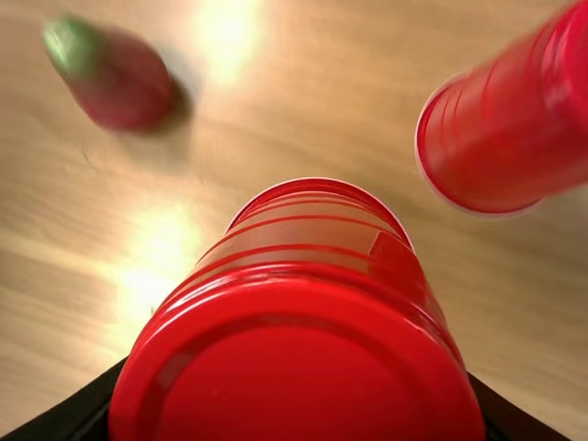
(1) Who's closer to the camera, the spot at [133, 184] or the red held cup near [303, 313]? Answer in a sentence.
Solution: Of the two, the spot at [133, 184] and the red held cup near [303, 313], the one nearest the camera is the red held cup near [303, 313].
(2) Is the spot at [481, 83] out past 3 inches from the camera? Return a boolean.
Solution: true
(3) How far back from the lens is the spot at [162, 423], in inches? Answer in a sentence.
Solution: Relative to the camera, the spot at [162, 423] sits at a depth of 2.5 inches.
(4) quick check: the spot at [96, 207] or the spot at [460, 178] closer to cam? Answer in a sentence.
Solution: Looking at the spot at [96, 207] and the spot at [460, 178], what sits nearer the lens is the spot at [460, 178].
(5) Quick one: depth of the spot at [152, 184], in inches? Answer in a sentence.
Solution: From the lens, the spot at [152, 184] is about 9.9 inches away.
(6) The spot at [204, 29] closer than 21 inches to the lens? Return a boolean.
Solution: true
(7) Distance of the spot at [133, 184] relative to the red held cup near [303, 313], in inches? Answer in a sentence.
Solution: The actual distance between the red held cup near [303, 313] and the spot at [133, 184] is close to 9.1 inches.
